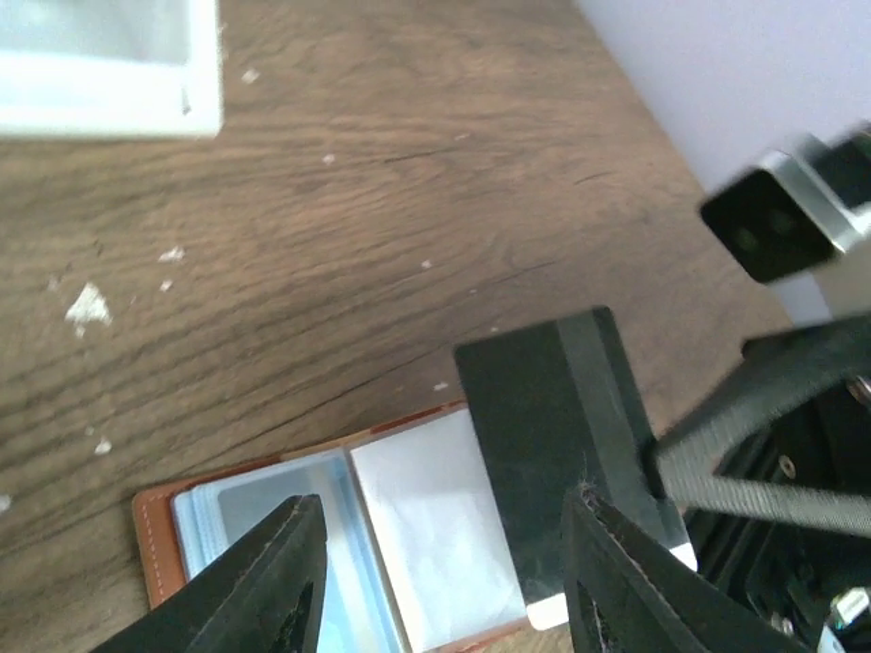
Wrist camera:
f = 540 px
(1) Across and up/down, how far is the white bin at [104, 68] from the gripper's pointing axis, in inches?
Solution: It's 5.4 inches to the left and 3.1 inches up.
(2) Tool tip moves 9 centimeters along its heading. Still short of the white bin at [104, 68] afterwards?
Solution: yes
